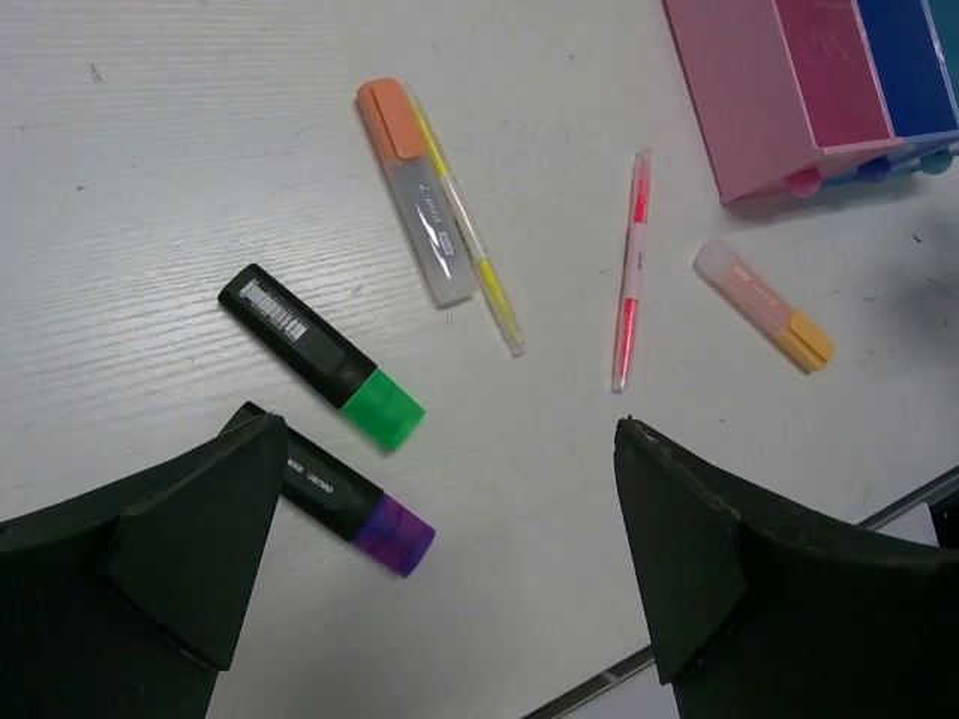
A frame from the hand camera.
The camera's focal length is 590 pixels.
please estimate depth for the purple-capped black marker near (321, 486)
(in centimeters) 25.3 cm from the camera.
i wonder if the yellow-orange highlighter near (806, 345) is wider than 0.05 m No
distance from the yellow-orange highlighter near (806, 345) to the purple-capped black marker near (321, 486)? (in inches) Around 12.6 in, point to point.
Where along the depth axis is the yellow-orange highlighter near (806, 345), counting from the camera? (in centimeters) About 38.2 cm from the camera.
